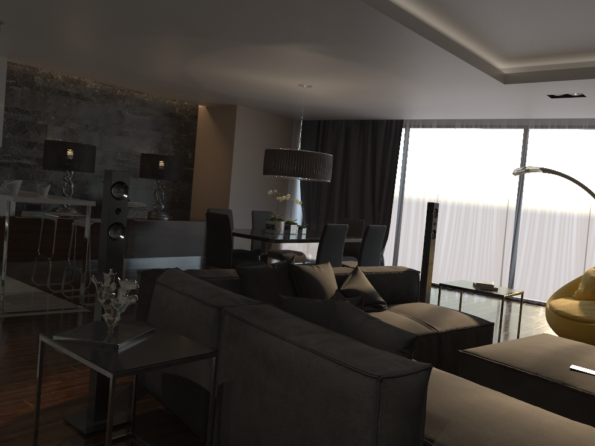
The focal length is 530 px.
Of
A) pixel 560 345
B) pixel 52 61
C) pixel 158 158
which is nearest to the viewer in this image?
pixel 560 345

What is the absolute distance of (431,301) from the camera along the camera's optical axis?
6.74 m

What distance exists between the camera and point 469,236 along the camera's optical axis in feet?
25.3

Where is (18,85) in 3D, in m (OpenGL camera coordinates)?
(-3.44, 1.71, -7.00)

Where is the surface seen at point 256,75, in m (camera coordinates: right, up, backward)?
(-0.44, 1.63, -5.92)

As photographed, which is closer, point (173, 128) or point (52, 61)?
point (52, 61)

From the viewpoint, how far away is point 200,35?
4.62m

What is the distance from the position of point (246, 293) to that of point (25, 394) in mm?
1310

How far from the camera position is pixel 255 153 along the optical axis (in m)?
8.62

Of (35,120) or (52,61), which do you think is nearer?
(52,61)

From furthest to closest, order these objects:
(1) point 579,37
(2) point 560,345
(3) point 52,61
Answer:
(3) point 52,61, (1) point 579,37, (2) point 560,345

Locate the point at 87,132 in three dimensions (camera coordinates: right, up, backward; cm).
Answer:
(-287, 124, -766)

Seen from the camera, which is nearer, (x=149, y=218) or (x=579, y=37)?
(x=579, y=37)

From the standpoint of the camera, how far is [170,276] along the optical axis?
10.5 ft

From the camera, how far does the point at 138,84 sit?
7.37 m

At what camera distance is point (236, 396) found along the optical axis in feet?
7.50

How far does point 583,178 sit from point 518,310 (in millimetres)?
1977

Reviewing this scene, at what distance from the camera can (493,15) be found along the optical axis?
379 centimetres

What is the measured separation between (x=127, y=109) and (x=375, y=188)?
389cm

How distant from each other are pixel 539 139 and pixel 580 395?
212 inches

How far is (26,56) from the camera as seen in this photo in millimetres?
6323

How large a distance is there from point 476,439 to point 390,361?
453 millimetres

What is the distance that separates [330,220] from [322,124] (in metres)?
1.65
